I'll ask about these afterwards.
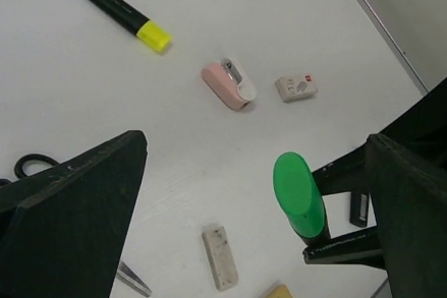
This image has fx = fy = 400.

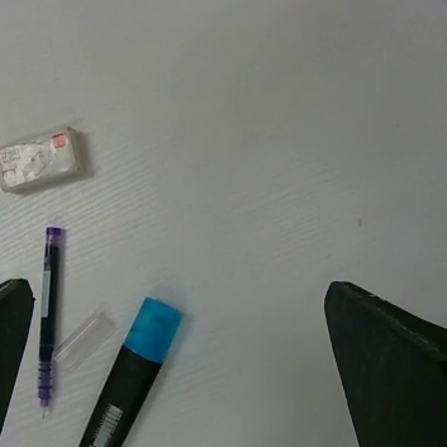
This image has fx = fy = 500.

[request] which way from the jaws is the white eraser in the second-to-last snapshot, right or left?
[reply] Right.
